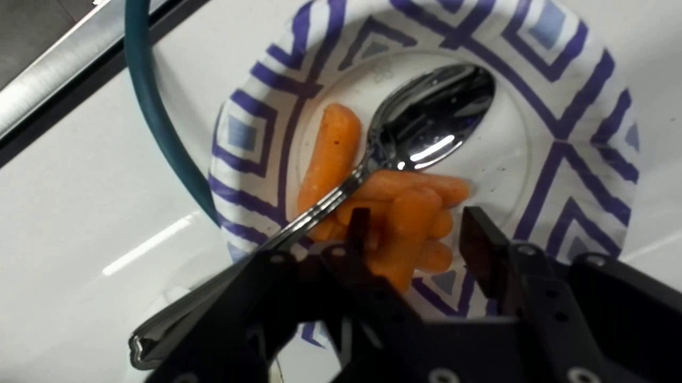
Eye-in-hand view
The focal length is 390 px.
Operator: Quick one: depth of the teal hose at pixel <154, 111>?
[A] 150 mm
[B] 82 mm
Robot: A
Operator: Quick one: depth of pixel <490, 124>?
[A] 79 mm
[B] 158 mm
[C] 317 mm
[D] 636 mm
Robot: B
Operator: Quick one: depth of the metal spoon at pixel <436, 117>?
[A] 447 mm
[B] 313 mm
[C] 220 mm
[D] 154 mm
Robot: D
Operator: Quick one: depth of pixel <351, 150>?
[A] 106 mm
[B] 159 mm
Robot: B
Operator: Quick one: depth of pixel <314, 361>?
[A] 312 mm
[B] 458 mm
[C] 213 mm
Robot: C
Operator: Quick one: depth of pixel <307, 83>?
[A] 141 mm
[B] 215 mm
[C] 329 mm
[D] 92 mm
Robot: A
